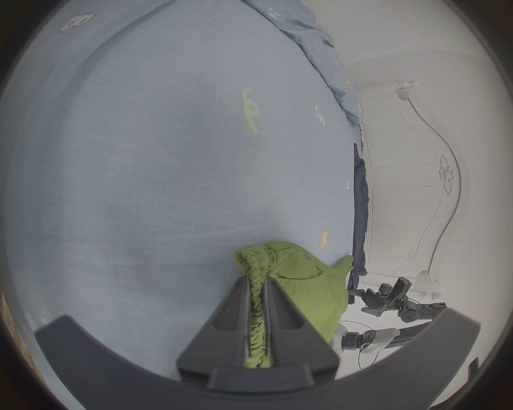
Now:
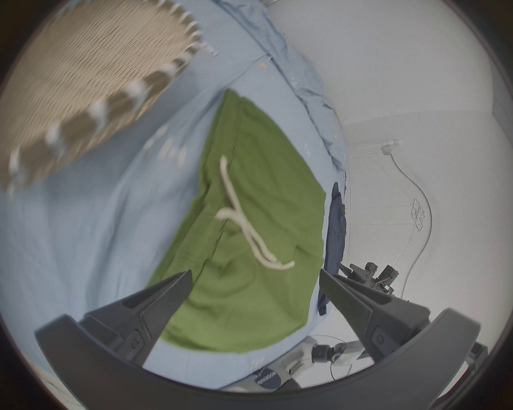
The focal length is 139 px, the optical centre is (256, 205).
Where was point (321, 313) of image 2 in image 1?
[350, 302]
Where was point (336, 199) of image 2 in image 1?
[358, 169]
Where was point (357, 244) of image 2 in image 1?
[382, 212]
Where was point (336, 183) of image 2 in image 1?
[355, 146]
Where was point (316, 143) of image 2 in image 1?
[327, 98]
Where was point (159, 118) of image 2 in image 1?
out of view
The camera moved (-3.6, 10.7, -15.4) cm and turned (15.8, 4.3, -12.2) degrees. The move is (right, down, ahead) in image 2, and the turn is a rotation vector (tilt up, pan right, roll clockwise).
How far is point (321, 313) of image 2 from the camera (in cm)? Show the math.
Same point in image 1: (350, 302)
Lens distortion: too large to triangulate
Estimated depth ≈ 48.7 cm
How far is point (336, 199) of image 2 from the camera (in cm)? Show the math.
Same point in image 1: (358, 169)
Lens distortion: too large to triangulate
Estimated depth ≈ 63.9 cm
